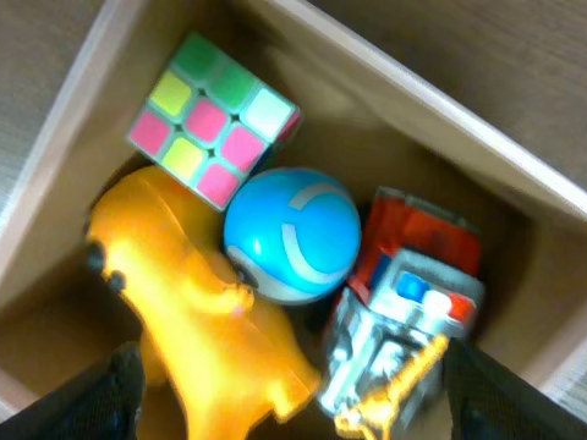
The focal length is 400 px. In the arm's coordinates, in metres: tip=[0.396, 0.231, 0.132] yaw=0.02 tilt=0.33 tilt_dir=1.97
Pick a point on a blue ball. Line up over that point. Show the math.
Blue ball: at (291, 220)
Where the gripper would land: (304, 285)
Gap right in the image ≈ -0.005 m
Gap up in the image ≈ 0.026 m
Image right, in the arm's axes = (cos(yaw), sin(yaw)) = (cos(0.02), sin(0.02)) = (1.000, 0.020)
Image up, in the arm's axes = (-sin(yaw), cos(yaw)) = (-0.020, 1.000)
Move = gap right · image right + gap up · image up = -0.005 · (1.000, 0.020) + 0.026 · (-0.020, 1.000) = (-0.006, 0.026) m
New position = tip + move = (0.396, 0.231) + (-0.006, 0.026) = (0.390, 0.257) m
Length of the move = √((-0.006)² + 0.026²) = 0.027 m
Lined up already (within 0.02 m)? 0.027 ≥ 0.02, so no
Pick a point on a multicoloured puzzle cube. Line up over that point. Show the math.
Multicoloured puzzle cube: at (215, 117)
Where the gripper would land: (304, 285)
Gap right in the image ≈ -0.042 m
Gap up in the image ≈ 0.068 m
Image right, in the arm's axes = (cos(yaw), sin(yaw)) = (cos(0.02), sin(0.02)) = (1.000, 0.020)
Image up, in the arm's axes = (-sin(yaw), cos(yaw)) = (-0.020, 1.000)
Move = gap right · image right + gap up · image up = -0.042 · (1.000, 0.020) + 0.068 · (-0.020, 1.000) = (-0.043, 0.067) m
New position = tip + move = (0.396, 0.231) + (-0.043, 0.067) = (0.353, 0.298) m
Length of the move = √((-0.043)² + 0.067²) = 0.080 m
Lined up already (within 0.02 m)? 0.080 ≥ 0.02, so no
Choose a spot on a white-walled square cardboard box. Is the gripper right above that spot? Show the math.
White-walled square cardboard box: at (579, 270)
Where the gripper would land: (304, 285)
Gap right in the image ≈ 0.099 m
Gap up in the image ≈ 0.010 m
Image right, in the arm's axes = (cos(yaw), sin(yaw)) = (cos(0.02), sin(0.02)) = (1.000, 0.020)
Image up, in the arm's axes = (-sin(yaw), cos(yaw)) = (-0.020, 1.000)
Move = gap right · image right + gap up · image up = 0.099 · (1.000, 0.020) + 0.010 · (-0.020, 1.000) = (0.099, 0.012) m
New position = tip + move = (0.396, 0.231) + (0.099, 0.012) = (0.495, 0.243) m
Length of the move = √(0.099² + 0.012²) = 0.100 m
Lined up (within 0.02 m)? 0.100 ≥ 0.02, so no
